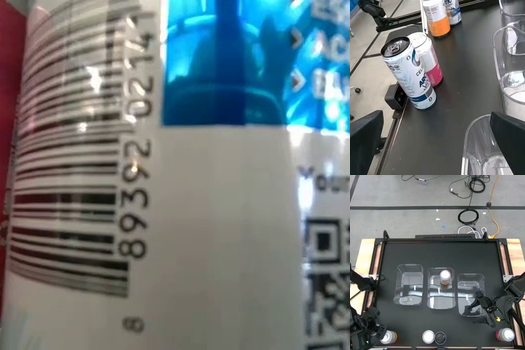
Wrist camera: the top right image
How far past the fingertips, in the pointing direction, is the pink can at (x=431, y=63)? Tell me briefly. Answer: 24.0 centimetres.
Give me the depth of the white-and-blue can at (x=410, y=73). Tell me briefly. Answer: It's about 27.6 centimetres away.
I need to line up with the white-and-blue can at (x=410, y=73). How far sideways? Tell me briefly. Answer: I'd say 3.3 centimetres left.
